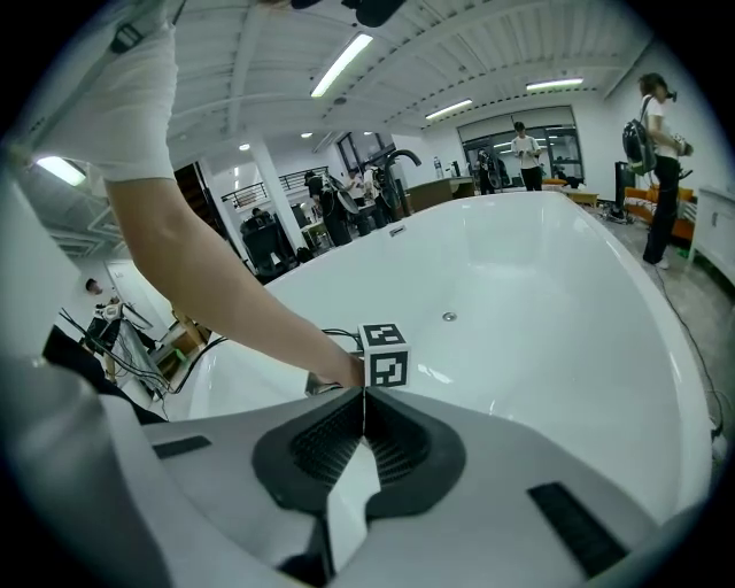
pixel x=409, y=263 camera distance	30.2 inches.
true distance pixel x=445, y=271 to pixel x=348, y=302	24.3 inches.
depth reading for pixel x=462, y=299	33.0 inches.
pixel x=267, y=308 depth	7.2 inches.
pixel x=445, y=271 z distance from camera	36.6 inches.
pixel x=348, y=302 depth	23.7 inches.
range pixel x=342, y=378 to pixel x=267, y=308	5.3 inches.
